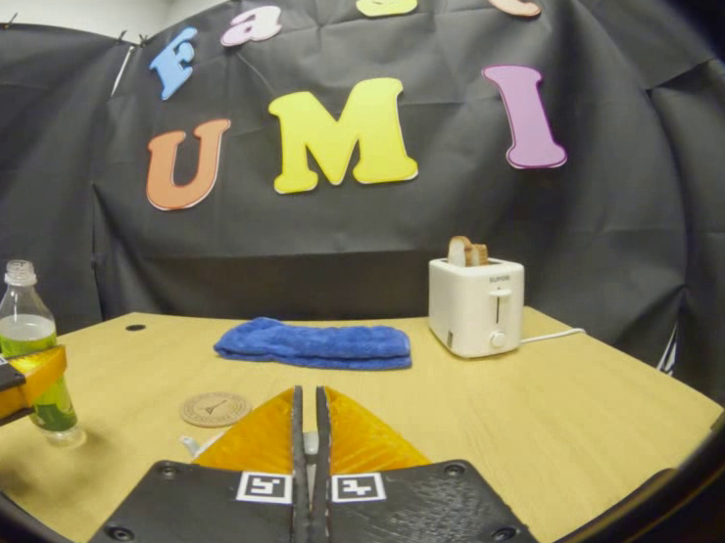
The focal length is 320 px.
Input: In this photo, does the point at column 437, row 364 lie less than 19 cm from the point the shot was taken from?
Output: nope
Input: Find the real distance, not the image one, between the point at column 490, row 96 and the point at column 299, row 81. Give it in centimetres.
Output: 51.0 cm
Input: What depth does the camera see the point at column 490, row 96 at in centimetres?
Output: 59.1 cm
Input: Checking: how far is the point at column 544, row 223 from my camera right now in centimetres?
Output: 61.9 cm
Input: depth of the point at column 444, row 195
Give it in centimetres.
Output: 65.4 cm
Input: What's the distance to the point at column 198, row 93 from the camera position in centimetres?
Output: 75.0 cm
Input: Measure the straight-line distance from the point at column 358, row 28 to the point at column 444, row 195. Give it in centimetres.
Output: 63.6 cm
